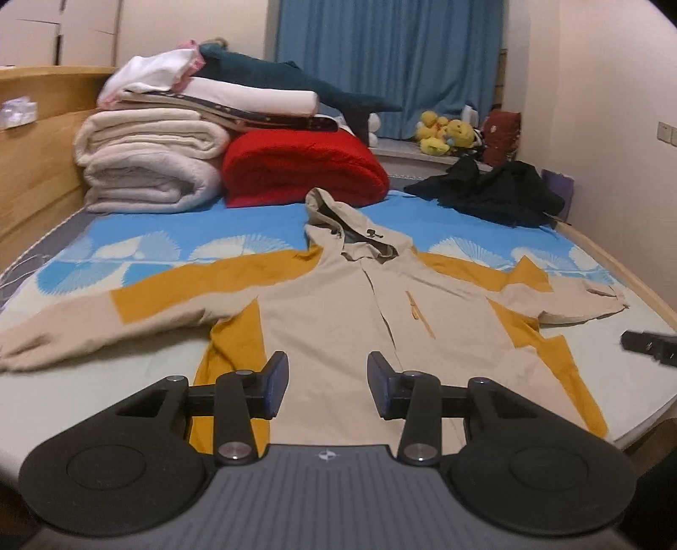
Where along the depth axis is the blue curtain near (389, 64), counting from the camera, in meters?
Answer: 1.838m or so.
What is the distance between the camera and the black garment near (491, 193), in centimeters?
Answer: I'd say 118.9cm.
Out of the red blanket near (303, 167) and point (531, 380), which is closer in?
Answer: I'd say point (531, 380).
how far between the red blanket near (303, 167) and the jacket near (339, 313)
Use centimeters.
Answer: Around 62.6cm.
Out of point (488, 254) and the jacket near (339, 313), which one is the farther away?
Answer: Point (488, 254) is further.
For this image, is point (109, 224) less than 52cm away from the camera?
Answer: no
